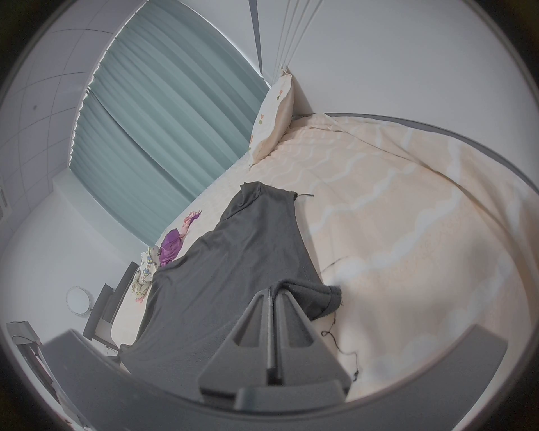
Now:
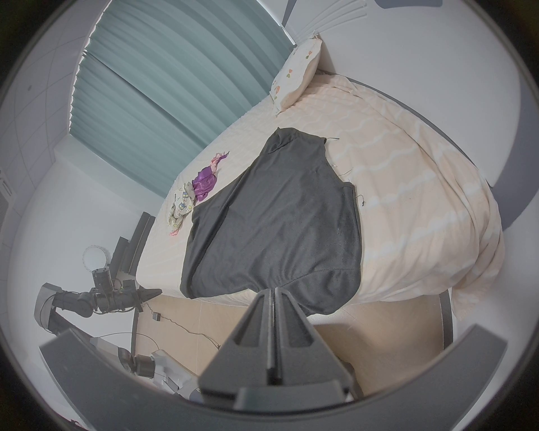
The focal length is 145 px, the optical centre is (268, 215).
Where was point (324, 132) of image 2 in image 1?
[295, 186]
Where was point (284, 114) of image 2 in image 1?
[256, 166]
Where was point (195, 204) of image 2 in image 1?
[158, 271]
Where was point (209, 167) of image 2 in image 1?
[175, 230]
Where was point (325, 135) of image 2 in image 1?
[296, 189]
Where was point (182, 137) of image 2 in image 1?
[171, 190]
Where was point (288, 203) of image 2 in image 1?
[225, 317]
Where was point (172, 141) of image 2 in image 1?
[162, 193]
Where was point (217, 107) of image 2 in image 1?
[204, 161]
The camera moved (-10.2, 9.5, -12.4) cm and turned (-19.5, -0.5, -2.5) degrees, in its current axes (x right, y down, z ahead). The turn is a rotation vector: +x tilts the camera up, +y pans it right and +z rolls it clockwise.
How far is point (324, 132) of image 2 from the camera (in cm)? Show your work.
In image 1: (295, 186)
Lens distortion: too large to triangulate
Depth ≈ 36.6 cm
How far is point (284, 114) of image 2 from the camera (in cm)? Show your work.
In image 1: (256, 166)
Lens distortion: too large to triangulate
Depth ≈ 59.5 cm
